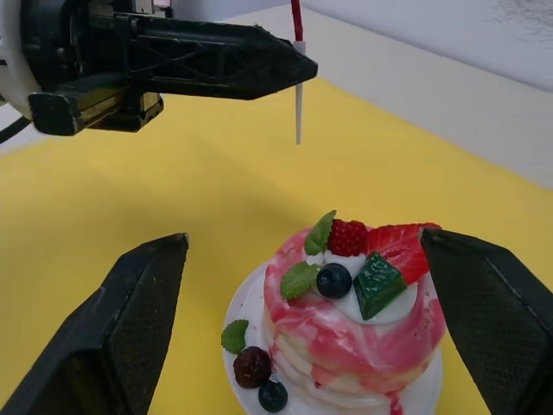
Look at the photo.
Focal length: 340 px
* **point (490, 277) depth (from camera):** 7.1cm
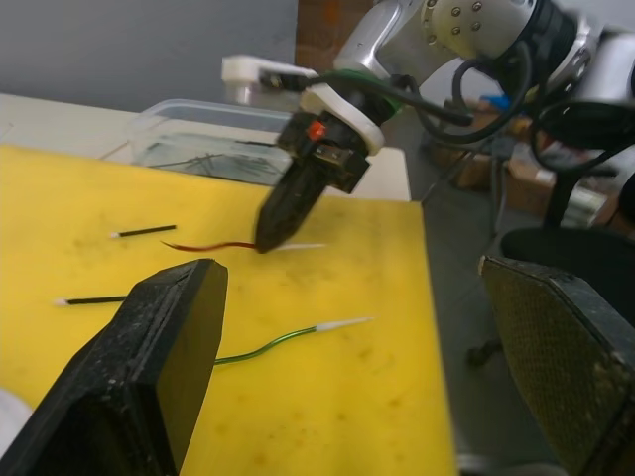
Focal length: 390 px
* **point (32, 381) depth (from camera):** 21.5cm
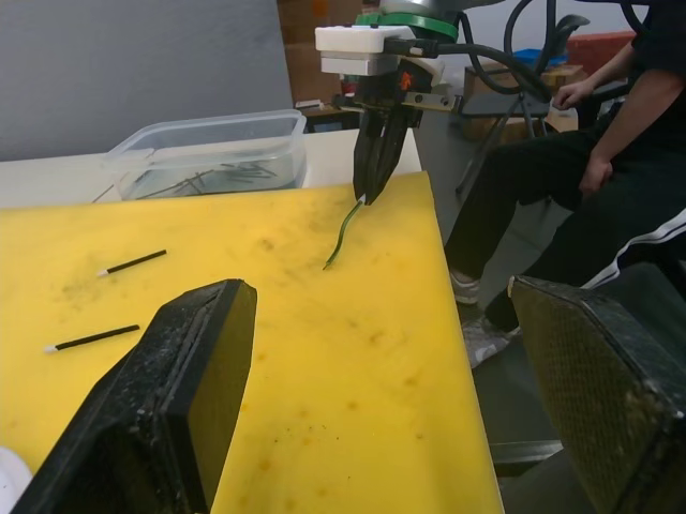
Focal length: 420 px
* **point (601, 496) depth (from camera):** 6.7cm
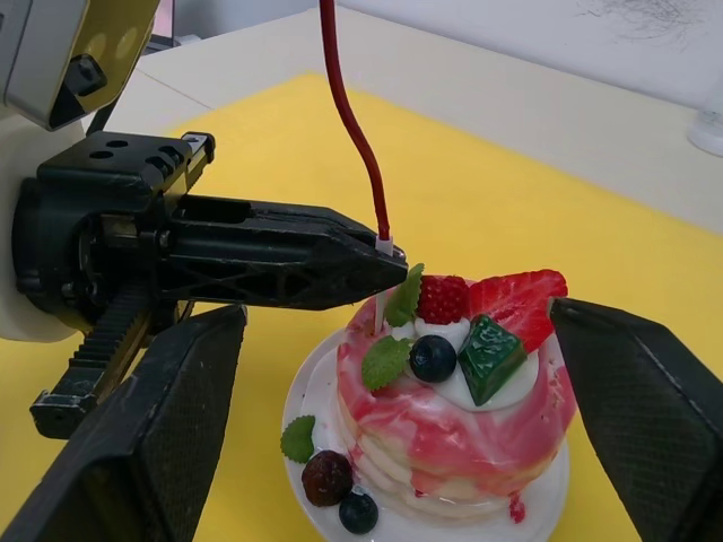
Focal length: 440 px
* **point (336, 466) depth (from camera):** 16.6cm
